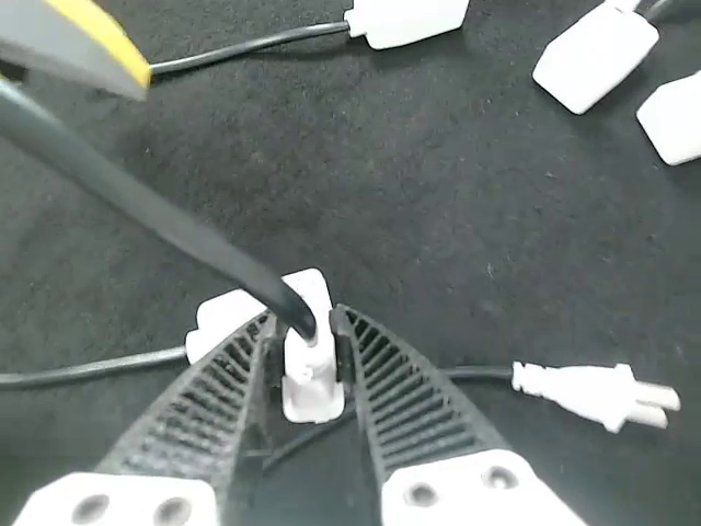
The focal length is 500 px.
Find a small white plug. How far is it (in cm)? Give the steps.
Pixel: (605, 395)
Edge pixels: (595, 421), (596, 367)
Apparent span = √((596 - 595)² + (421 - 367)²) = 54 px
Real span ≈ 2.0 cm
Depth = focal length · real span / apparent span = 500 · 2.0 / 54 = 18.5 cm
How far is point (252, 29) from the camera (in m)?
0.244
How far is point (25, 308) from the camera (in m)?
0.203
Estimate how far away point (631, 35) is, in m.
0.211
